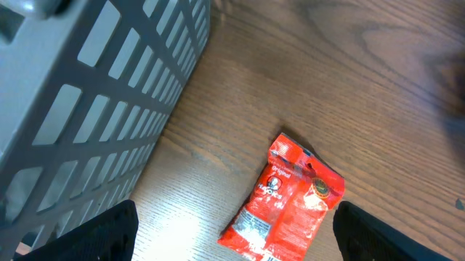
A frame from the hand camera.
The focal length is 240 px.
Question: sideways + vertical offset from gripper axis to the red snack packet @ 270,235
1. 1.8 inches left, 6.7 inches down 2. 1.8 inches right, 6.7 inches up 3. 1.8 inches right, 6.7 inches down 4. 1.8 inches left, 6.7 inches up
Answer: 3

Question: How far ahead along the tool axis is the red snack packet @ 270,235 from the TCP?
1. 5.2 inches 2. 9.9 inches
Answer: 1

